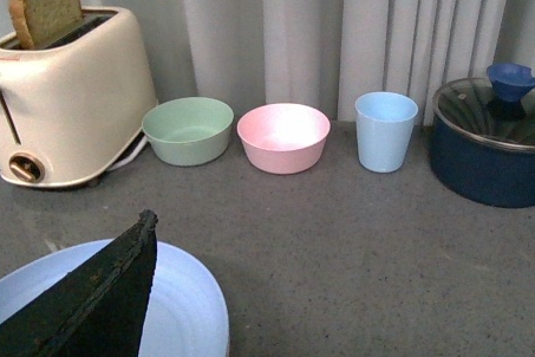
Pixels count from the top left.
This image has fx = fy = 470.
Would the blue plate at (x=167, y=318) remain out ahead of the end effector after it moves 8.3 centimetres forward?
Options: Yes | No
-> Yes
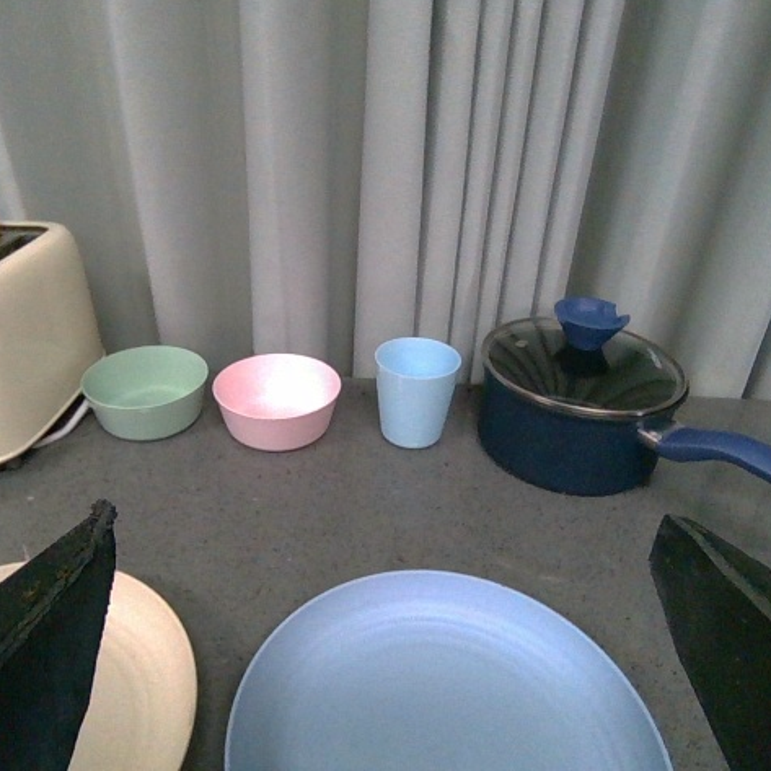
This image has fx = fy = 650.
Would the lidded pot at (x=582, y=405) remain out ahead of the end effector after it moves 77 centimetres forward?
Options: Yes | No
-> No
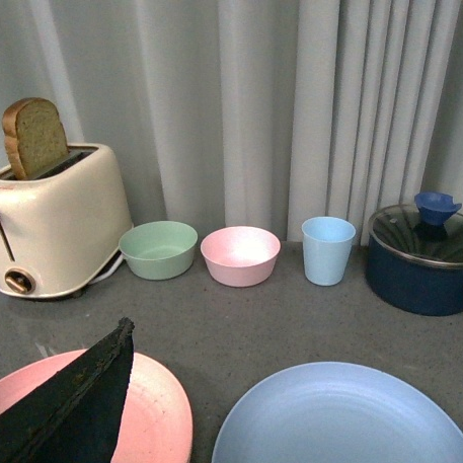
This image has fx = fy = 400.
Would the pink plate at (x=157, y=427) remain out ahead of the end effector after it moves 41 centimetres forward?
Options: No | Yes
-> No
